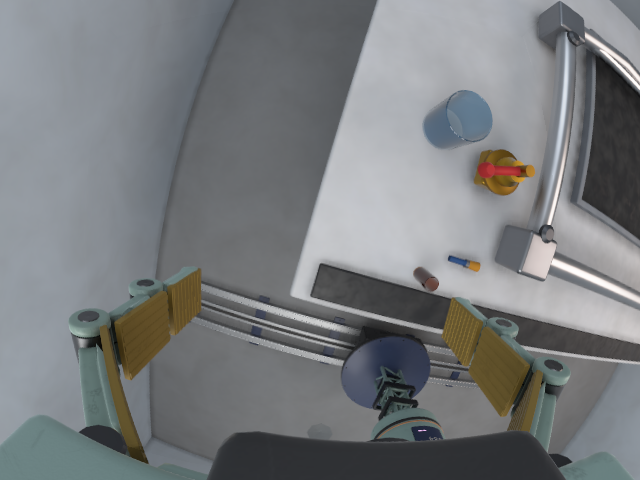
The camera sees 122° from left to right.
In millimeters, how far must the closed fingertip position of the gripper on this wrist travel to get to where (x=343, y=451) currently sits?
182

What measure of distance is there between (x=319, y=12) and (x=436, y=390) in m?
2.50

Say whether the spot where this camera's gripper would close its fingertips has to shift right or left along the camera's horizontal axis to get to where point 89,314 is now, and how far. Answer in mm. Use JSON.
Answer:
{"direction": "left", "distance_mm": 107}

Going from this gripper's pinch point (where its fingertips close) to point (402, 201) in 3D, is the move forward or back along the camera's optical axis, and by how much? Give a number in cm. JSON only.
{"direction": "forward", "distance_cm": 49.5}

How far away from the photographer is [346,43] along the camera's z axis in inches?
55.81

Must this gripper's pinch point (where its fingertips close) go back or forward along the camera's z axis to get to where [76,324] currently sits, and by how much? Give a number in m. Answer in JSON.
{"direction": "back", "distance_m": 0.106}

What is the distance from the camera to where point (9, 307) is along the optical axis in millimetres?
563

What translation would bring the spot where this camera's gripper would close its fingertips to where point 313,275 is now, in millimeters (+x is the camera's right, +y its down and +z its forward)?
(-20, 41, 529)

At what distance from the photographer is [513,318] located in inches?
28.71

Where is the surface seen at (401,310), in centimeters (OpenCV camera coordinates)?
(20.6, 17.8, 72.6)

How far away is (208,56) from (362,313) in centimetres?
160.0

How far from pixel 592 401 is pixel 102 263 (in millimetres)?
4154

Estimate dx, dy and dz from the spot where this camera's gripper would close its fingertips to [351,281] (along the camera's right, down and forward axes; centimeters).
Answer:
(7.2, 5.4, 51.4)

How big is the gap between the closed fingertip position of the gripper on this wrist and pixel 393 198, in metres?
0.54

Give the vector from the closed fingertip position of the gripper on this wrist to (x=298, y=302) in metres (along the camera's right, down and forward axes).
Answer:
(-0.125, 0.308, 1.469)

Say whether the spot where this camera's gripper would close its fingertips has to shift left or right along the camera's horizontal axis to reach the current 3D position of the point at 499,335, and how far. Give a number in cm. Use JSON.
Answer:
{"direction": "right", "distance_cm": 9.9}

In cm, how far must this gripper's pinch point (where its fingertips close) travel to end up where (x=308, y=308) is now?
151.5

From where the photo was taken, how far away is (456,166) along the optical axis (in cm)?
67.7

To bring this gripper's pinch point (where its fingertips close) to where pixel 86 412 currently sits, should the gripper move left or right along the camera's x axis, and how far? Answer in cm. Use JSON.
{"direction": "left", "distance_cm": 7.8}

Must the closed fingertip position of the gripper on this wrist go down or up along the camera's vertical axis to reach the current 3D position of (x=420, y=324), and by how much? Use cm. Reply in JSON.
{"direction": "down", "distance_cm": 17.5}
